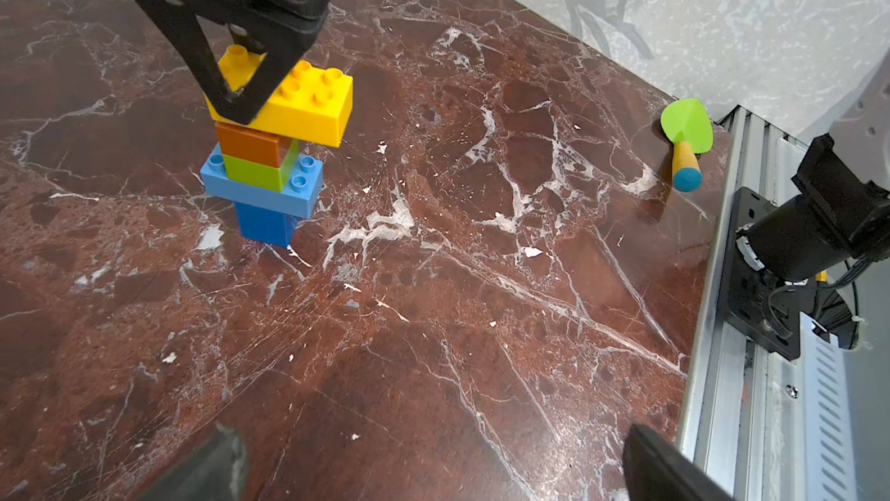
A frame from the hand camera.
Ignoring sideways offset, the yellow handle at pixel x=684, y=161 is ahead of the fingertips along the approach axis by 33.5 centimetres.
Along where the gripper points, the separation between its tips and the green brick at pixel x=261, y=175 is 14.6 centimetres.
Depth aside, aligning with the green brick at pixel x=261, y=175 needs a move of 9.9 centimetres to the left and 1.6 centimetres up.
Lining my fingers up with the yellow handle at pixel x=684, y=161 takes a sideways move of 27.1 centimetres to the right.
